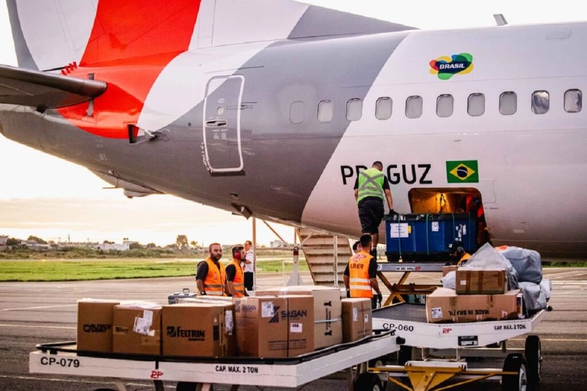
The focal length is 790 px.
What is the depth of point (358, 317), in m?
6.344
